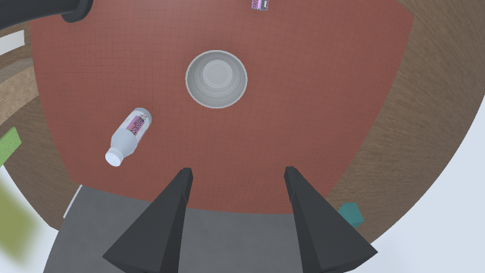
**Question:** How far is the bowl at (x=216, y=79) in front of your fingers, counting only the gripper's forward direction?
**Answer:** 0.240 m.

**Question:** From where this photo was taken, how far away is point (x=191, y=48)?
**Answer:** 0.295 m.

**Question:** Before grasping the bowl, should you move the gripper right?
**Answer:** Nope.

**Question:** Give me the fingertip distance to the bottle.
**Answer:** 0.246 m.

